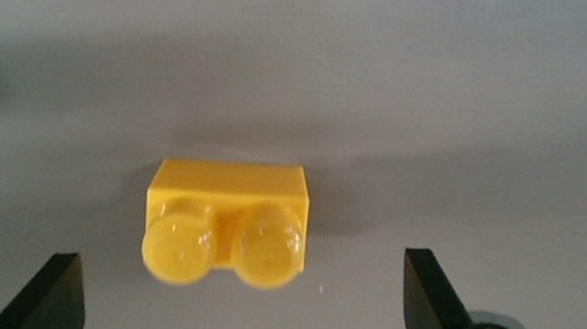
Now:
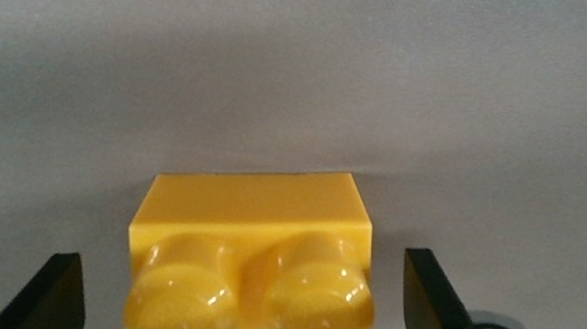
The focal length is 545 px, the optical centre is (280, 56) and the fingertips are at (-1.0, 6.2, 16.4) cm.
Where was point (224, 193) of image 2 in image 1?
[211, 174]
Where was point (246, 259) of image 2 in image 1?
[224, 215]
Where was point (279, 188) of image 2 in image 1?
[250, 173]
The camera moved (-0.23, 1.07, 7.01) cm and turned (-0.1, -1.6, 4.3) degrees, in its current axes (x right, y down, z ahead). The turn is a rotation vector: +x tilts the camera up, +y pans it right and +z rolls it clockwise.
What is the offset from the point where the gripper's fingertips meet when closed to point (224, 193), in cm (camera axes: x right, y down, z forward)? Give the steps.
Same point in image 1: (211, 174)
Lens distortion: small
Without the rotation = (211, 174) rotated by (0.1, 1.6, -4.3) degrees = (235, 177)
Parallax in y = 177 − 193 = -16 px
Pixels from centre = 177 − 56 = 121 px
Depth = (focal length × move down − pixels from centre × move ahead) ÷ parallax = (545 × 1.07 − 121 × 7.01) ÷ (-16) = (583.15 − 848.21) ÷ (-16) = -265.06 ÷ (-16) = 16.6 cm
Right of the camera = (x − centre x) × depth ÷ focal length = (224 − 280) × 16.6 ÷ 545 = -1.7 cm
Down from the camera = (y − centre y) × depth ÷ focal length = (193 − 56) × 16.6 ÷ 545 = 4.2 cm
Offset = (right, down, depth) − fingertips = (-1.7, 4.2, 16.6) − (-1.0, 6.2, 16.4) = (-0.7, -2.0, 0.2) cm
Between the fingers? no
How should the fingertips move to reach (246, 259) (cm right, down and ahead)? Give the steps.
Same point in image 1: (224, 215)
Lens distortion: small
Without the rotation = (224, 215) rotated by (0.1, 1.6, -4.3) degrees = (251, 217)
Parallax in y = 217 − 259 = -42 px
Pixels from centre = 217 − 56 = 161 px
Depth = (focal length × move down − pixels from centre × move ahead) ÷ parallax = (545 × 1.07 − 161 × 7.01) ÷ (-42) = (583.15 − 1128.61) ÷ (-42) = -545.46 ÷ (-42) = 13.0 cm
Right of the camera = (x − centre x) × depth ÷ focal length = (246 − 280) × 13.0 ÷ 545 = -0.8 cm
Down from the camera = (y − centre y) × depth ÷ focal length = (259 − 56) × 13.0 ÷ 545 = 4.8 cm
Offset = (right, down, depth) − fingertips = (-0.8, 4.8, 13.0) − (-1.0, 6.2, 16.4) = (0.2, -1.4, -3.4) cm
Between the fingers? maybe
